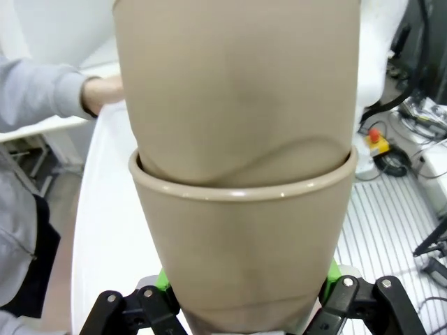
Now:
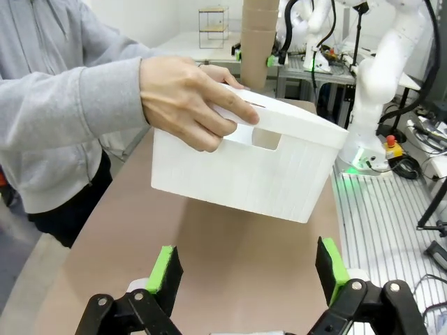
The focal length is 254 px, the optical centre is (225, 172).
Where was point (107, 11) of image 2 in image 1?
[39, 21]
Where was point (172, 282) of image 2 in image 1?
on the gripper
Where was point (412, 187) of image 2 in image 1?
[402, 186]
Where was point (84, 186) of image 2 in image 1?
[30, 264]
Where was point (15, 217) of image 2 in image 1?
out of view
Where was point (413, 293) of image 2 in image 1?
hidden
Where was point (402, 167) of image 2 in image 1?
[390, 165]
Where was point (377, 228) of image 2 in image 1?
[368, 253]
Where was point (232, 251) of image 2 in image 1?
out of view
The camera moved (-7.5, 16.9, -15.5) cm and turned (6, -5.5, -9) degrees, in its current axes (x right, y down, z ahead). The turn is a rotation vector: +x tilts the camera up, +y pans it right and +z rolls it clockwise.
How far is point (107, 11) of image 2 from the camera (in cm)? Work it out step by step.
Same point in image 1: (39, 21)
Lens distortion: too large to triangulate
Depth by eye ≈ 158.6 cm
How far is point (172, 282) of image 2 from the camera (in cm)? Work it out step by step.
Same point in image 1: it moves with the camera, so can't triangulate
Depth by eye ≈ 11.5 cm
